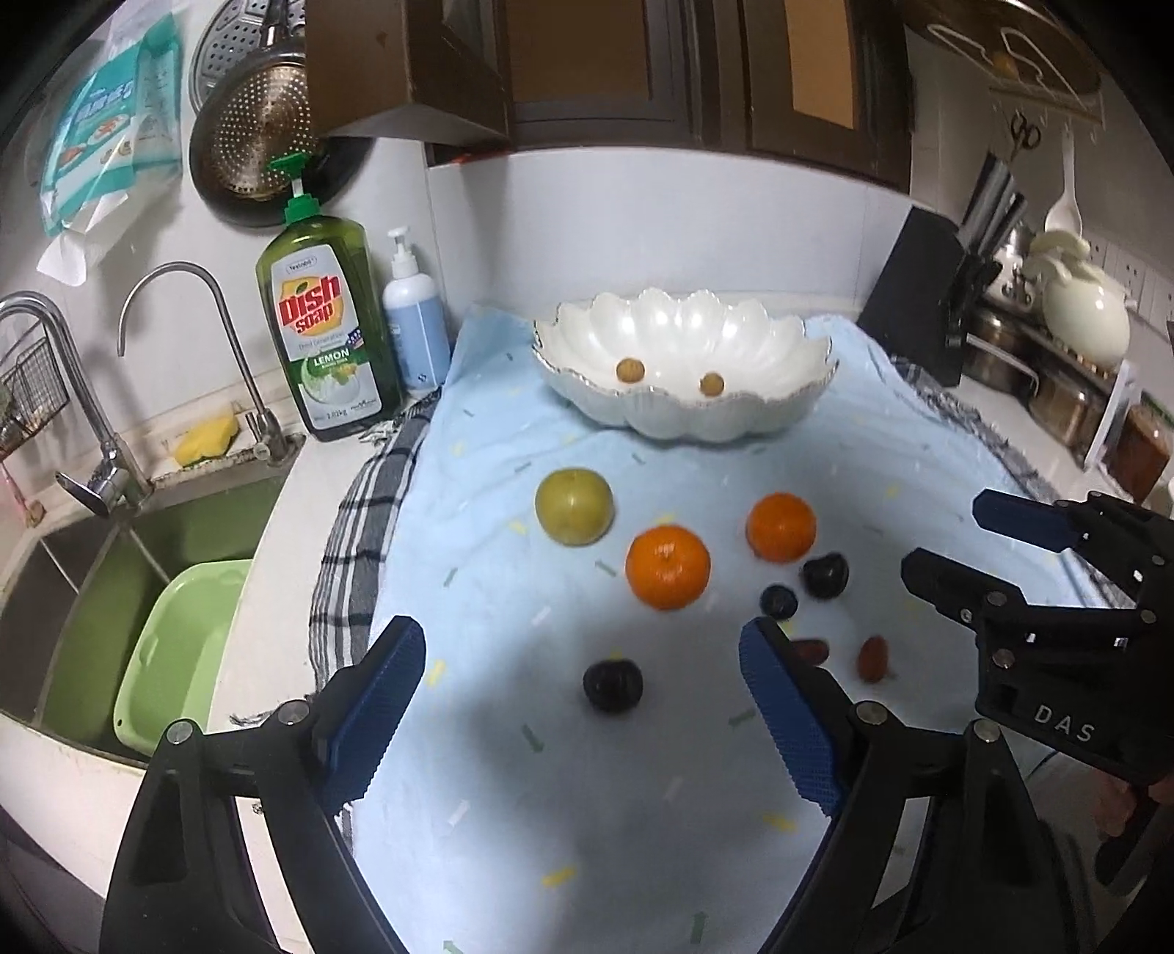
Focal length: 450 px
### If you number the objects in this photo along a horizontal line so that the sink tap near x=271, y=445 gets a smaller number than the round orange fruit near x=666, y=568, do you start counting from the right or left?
left

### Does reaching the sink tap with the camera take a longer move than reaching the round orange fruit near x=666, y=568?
yes

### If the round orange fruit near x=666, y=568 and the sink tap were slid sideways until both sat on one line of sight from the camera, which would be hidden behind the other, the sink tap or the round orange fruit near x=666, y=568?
the sink tap

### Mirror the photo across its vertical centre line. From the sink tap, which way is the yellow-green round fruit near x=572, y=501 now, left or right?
left

